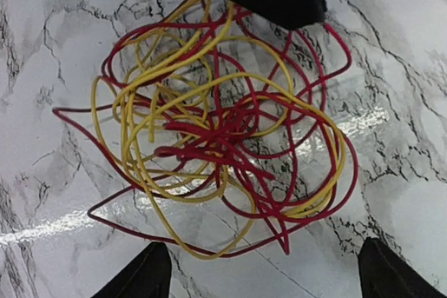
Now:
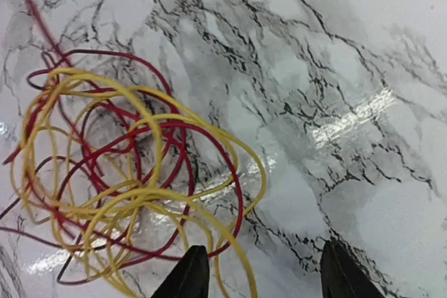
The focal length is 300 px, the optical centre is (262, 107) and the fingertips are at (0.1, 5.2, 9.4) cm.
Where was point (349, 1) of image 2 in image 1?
[400, 24]
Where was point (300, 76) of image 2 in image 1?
[358, 81]
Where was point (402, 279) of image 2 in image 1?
[420, 265]
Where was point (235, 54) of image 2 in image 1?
[304, 53]
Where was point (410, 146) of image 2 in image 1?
[438, 152]
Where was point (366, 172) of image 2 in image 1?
[402, 169]
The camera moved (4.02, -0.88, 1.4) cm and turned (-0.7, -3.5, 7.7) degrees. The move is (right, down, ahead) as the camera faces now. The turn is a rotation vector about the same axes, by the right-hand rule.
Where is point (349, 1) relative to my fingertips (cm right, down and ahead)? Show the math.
Same point in image 1: (400, 24)
Lens distortion: too large to triangulate
Estimated depth ~ 14.0 cm
Right of the camera ~ 4.4 cm
Down from the camera ~ -5.3 cm
Offset = (right, down, depth) - fingertips = (4.4, -5.3, 14.0) - (0.1, 5.2, 9.4) = (4.3, -10.5, 4.6) cm
Is that point where the fingertips would close? no
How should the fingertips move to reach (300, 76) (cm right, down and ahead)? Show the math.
Same point in image 1: (358, 81)
Lens distortion: small
Without the rotation = (358, 81) rotated by (0.7, 3.5, -7.7) degrees = (374, 63)
Shift in x = 374 - 300 = 74 px
Pixels from centre = 374 - 262 = 112 px
Depth = (focal length * move right - pixels from centre * move ahead) / shift = (300 * 4.02 - 112 * 1.4) / 74 = (1206 - 156.8) / 74 = 1049.2 / 74 = 14.2 cm
Right of the camera = (x - centre x) * depth / focal length = (300 - 262) * 14.2 / 300 = 1.8 cm
Down from the camera = (y - centre y) * depth / focal length = (76 - 107) * 14.2 / 300 = -1.5 cm
Offset = (right, down, depth) - fingertips = (1.8, -1.5, 14.2) - (0.1, 5.2, 9.4) = (1.7, -6.7, 4.8) cm
Is that point where the fingertips would close? no
